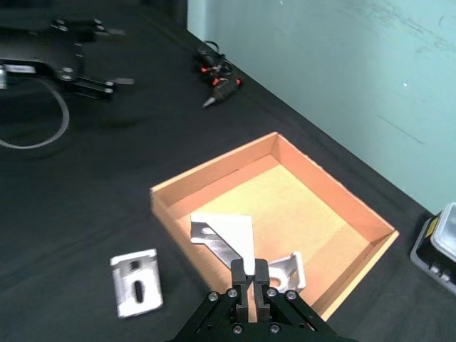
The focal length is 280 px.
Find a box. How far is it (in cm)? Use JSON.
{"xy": [301, 210], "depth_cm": 36.3}
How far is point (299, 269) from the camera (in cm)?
25.7
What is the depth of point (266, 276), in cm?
14.4
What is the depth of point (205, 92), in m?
0.51
